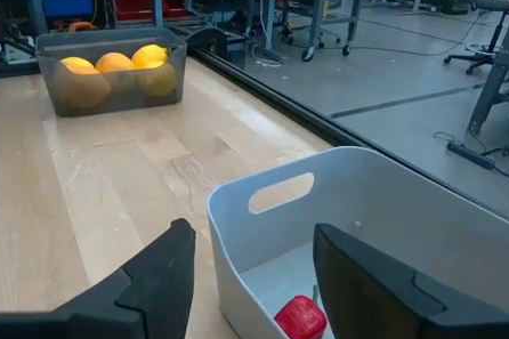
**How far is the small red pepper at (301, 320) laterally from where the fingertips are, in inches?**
Maybe 1.3in right.

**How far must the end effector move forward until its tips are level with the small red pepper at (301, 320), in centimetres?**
Approximately 7.1cm.

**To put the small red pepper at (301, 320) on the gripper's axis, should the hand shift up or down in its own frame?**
You'd move down.

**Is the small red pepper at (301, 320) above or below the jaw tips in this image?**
The small red pepper at (301, 320) appears below the jaw tips in the image.

